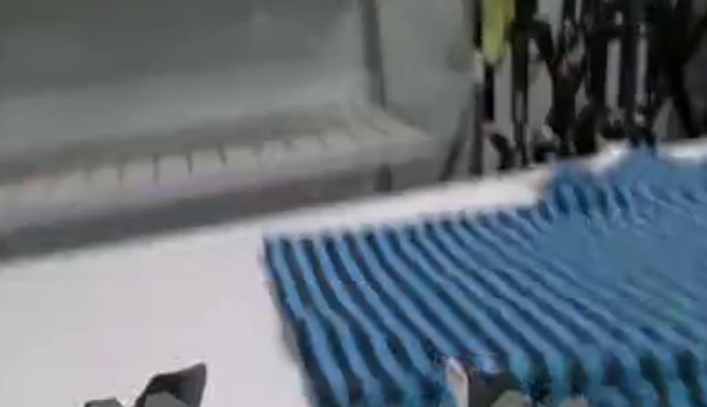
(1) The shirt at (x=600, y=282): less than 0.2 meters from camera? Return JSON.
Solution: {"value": false}
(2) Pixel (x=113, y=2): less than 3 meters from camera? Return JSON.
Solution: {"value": true}
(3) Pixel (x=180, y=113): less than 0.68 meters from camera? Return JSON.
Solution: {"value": false}
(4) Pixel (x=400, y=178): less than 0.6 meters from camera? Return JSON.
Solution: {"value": false}
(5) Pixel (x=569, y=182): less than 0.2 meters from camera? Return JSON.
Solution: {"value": false}
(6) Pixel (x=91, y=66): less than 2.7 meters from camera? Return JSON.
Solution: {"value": true}
